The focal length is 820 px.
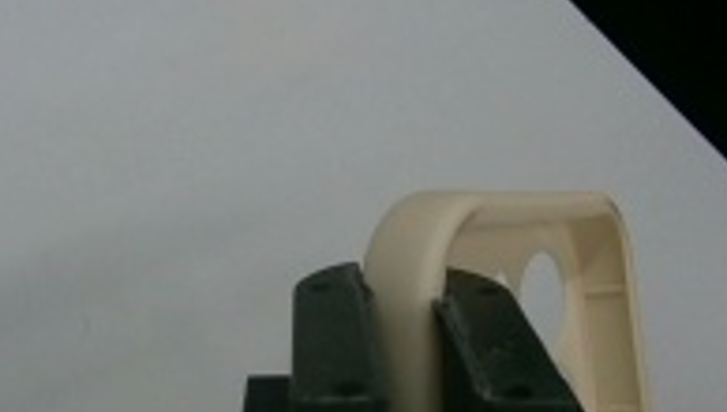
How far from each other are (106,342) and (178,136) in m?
0.096

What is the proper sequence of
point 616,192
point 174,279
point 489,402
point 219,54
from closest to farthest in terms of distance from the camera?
point 489,402 < point 174,279 < point 219,54 < point 616,192

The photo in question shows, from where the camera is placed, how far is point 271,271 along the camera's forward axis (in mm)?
297

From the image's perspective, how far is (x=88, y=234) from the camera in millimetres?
274

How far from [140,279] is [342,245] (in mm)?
83

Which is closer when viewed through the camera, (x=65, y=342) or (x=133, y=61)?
(x=65, y=342)

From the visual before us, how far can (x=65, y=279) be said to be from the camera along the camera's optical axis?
26.0cm

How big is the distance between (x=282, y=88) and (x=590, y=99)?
18.4 cm

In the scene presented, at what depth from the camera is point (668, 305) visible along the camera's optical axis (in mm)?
376

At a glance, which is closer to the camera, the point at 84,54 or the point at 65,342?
the point at 65,342

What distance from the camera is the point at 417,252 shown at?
110 millimetres

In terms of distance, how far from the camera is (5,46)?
0.308m

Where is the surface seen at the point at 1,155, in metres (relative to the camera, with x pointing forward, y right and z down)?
(0.278, -0.125, -0.017)

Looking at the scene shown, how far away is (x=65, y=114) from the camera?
0.987 feet

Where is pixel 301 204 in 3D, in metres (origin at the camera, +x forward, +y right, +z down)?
(0.323, -0.025, 0.000)

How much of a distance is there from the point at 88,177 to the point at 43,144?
0.020 m

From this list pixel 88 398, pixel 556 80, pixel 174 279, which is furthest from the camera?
pixel 556 80

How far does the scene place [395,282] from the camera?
108 millimetres

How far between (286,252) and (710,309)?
210mm

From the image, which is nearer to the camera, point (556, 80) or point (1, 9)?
point (1, 9)

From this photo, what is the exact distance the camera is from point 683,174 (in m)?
0.444

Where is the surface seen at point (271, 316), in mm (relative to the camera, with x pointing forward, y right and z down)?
(285, -33, 39)

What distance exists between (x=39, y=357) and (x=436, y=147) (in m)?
0.202
